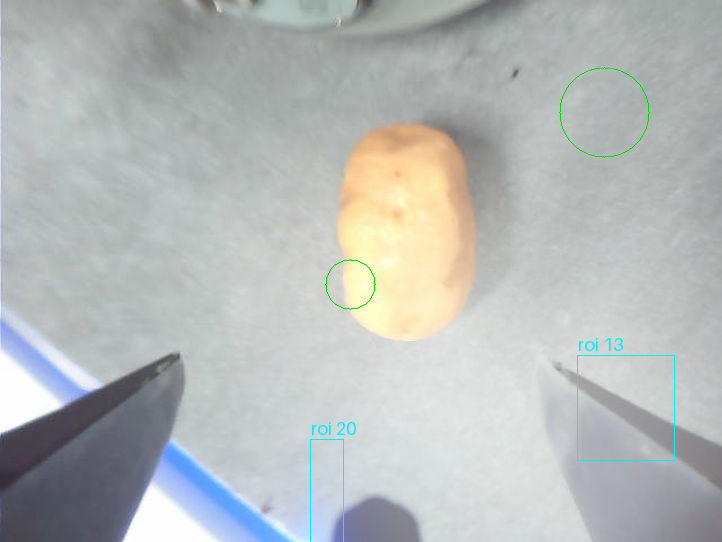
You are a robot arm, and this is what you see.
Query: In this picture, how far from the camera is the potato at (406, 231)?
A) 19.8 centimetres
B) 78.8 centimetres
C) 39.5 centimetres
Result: A)
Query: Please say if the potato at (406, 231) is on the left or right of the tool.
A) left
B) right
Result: B)
